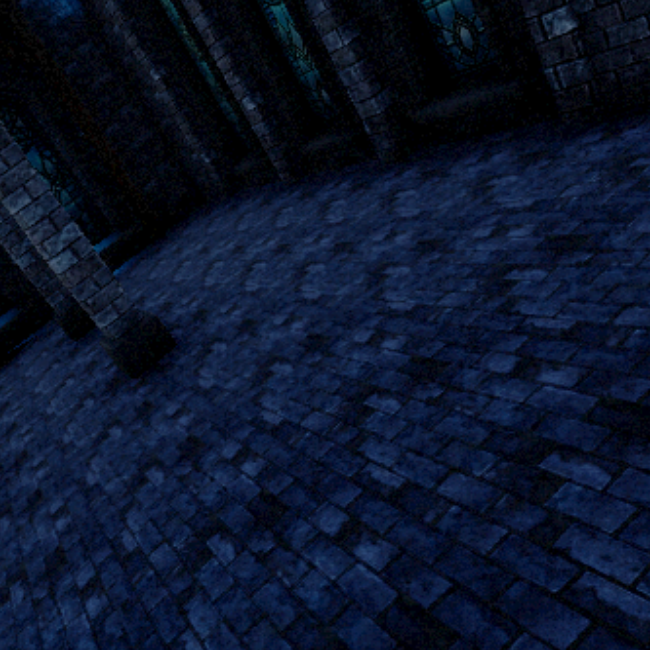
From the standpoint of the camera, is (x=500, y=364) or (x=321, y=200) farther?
(x=321, y=200)

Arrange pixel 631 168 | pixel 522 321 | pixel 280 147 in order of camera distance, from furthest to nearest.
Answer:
pixel 280 147 > pixel 631 168 > pixel 522 321

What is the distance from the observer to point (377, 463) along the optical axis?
12.9 feet

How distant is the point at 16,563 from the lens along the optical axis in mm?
5047

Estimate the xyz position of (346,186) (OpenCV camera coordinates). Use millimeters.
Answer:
(232, -2012, 9858)

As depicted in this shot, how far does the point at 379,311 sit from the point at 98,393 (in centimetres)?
413

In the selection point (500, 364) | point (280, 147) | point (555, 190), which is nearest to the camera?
point (500, 364)

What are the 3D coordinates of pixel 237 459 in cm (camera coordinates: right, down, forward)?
(-70, 107, 476)

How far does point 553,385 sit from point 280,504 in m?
1.78

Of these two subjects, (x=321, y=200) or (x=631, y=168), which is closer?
(x=631, y=168)

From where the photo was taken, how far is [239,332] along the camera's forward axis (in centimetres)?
705

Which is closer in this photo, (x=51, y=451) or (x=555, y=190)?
(x=555, y=190)

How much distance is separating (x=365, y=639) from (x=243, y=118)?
36.0 feet

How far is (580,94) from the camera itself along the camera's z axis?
686 cm

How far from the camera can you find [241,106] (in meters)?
11.6

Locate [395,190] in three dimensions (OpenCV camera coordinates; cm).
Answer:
(81, -165, 844)

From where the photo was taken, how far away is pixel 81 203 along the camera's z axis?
14616 millimetres

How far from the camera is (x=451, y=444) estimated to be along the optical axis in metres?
3.78

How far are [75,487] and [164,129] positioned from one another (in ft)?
36.5

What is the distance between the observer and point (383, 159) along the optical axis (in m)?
9.64

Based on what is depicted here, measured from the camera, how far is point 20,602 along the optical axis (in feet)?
14.7

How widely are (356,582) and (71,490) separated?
3.72 metres

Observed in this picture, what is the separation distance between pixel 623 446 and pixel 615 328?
99cm
